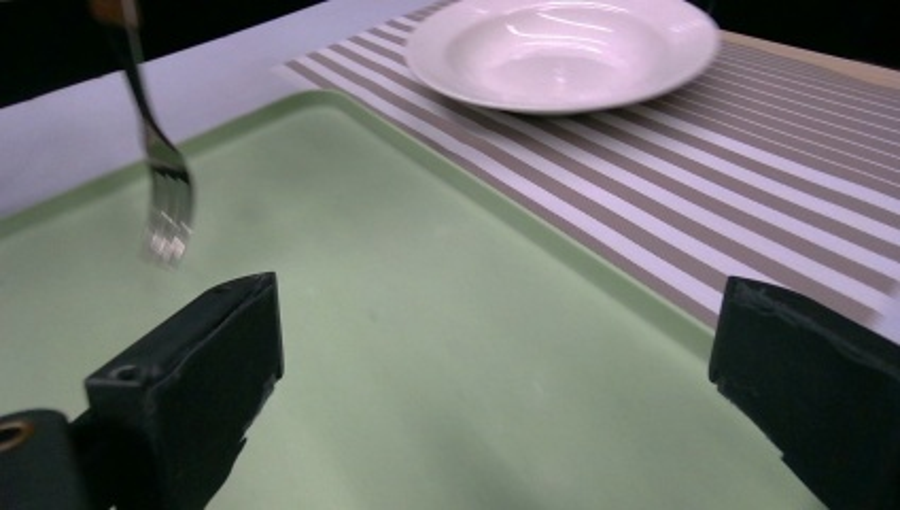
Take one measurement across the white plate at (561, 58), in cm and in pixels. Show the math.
Physical size ≈ 19.6 cm
Opposite edges: (406, 57), (714, 57)
Size in pixels = 714 - 406 = 308 px
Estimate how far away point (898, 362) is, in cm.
6.0
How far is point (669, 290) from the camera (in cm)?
20.8
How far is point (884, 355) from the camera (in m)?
0.061
